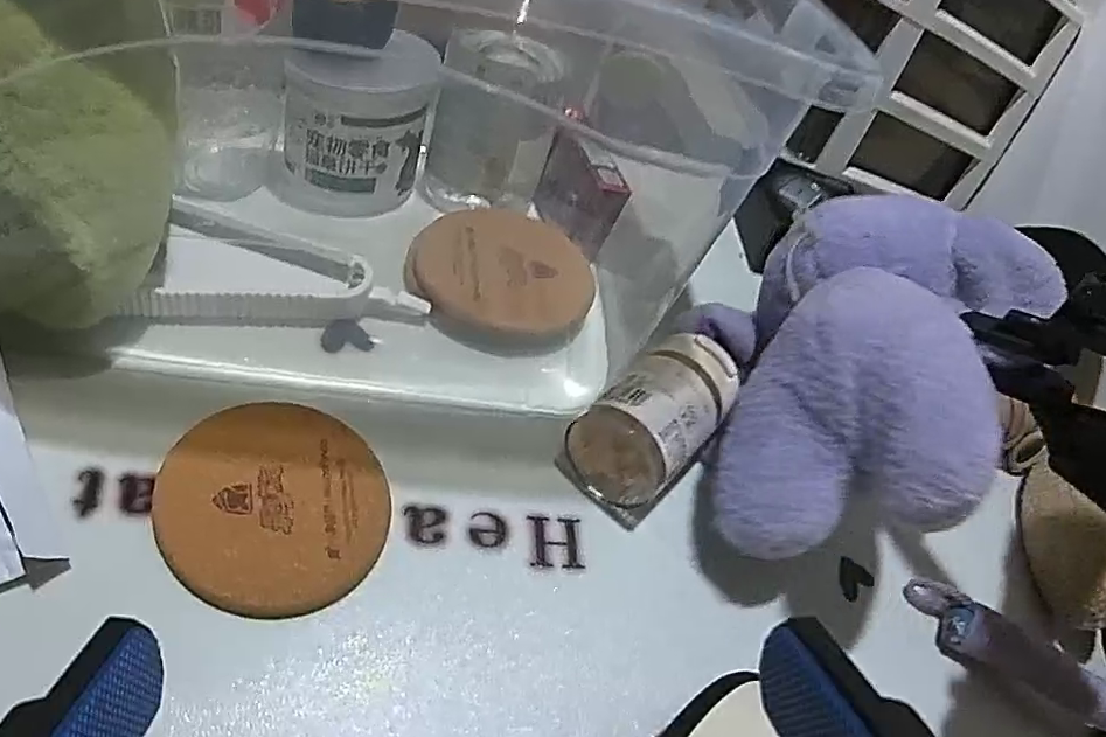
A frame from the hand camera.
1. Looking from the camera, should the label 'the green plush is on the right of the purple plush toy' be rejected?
yes
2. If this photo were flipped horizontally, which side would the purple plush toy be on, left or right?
left
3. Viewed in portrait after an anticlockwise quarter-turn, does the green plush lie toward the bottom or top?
bottom
